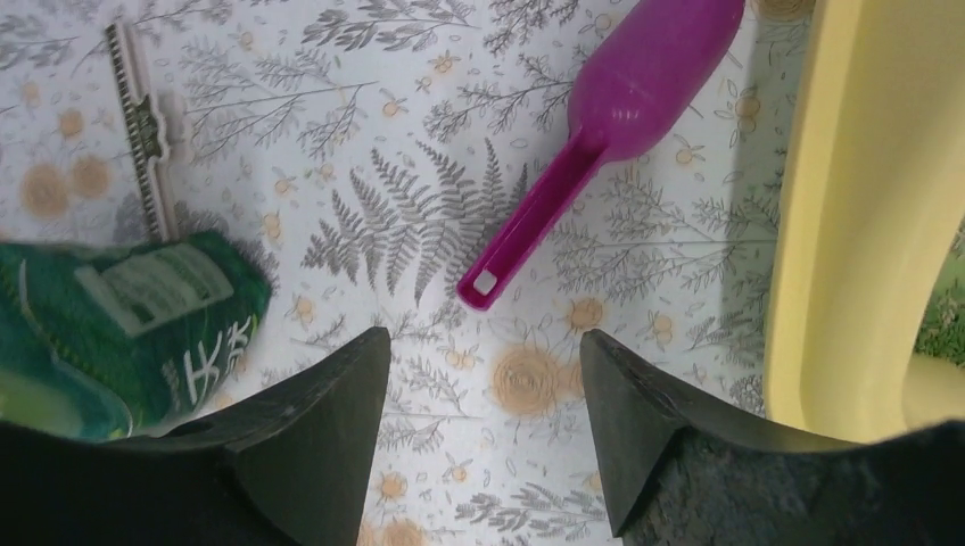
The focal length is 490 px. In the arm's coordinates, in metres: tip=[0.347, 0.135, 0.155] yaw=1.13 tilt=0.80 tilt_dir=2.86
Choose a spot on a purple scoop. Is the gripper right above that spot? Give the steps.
Purple scoop: at (644, 74)
Going straight down, the gripper lands at: (527, 286)
Offset right in the picture ≈ 0.061 m
Offset up in the picture ≈ 0.108 m
Picture right, in the arm's axes = (cos(yaw), sin(yaw)) = (cos(1.13), sin(1.13)) = (0.427, 0.904)
Picture up, in the arm's axes = (-sin(yaw), cos(yaw)) = (-0.904, 0.427)
Move = offset right × picture right + offset up × picture up = 0.061 × (0.427, 0.904) + 0.108 × (-0.904, 0.427) = (-0.072, 0.101) m
New position = tip + move = (0.347, 0.135) + (-0.072, 0.101) = (0.275, 0.236) m
Distance to move = √((-0.072)² + 0.101²) = 0.124 m
Lined up (within 0.02 m)? 0.124 ≥ 0.02, so no
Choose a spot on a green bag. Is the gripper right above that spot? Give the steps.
Green bag: at (129, 321)
Going straight down, the gripper lands at: (527, 286)
Offset right in the picture ≈ -0.185 m
Offset up in the picture ≈ -0.010 m
Picture right, in the arm's axes = (cos(yaw), sin(yaw)) = (cos(1.13), sin(1.13)) = (0.427, 0.904)
Picture up, in the arm's axes = (-sin(yaw), cos(yaw)) = (-0.904, 0.427)
Move = offset right × picture right + offset up × picture up = -0.185 × (0.427, 0.904) + (-0.010) × (-0.904, 0.427) = (-0.070, -0.172) m
New position = tip + move = (0.347, 0.135) + (-0.070, -0.172) = (0.277, -0.037) m
Distance to move = √((-0.070)² + (-0.172)²) = 0.186 m
Lined up (within 0.02 m)? 0.186 ≥ 0.02, so no
